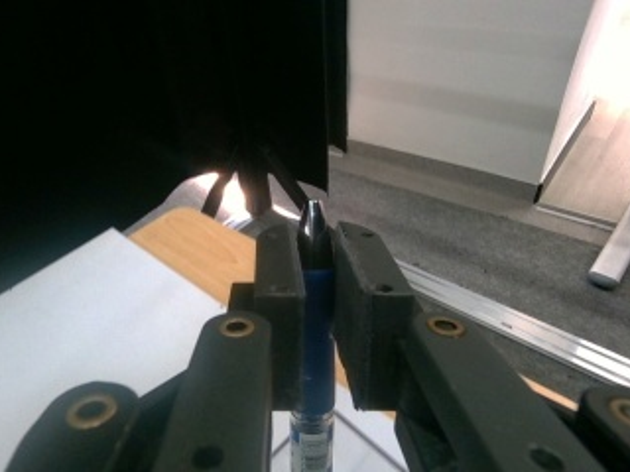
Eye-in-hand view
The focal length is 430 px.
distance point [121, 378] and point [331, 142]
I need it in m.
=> 1.63 meters
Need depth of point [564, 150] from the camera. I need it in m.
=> 1.68 meters
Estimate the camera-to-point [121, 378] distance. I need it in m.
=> 0.33 meters
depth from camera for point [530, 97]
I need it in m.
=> 1.35 meters
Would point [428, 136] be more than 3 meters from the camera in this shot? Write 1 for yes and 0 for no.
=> 0
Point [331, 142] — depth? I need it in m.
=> 1.85 meters
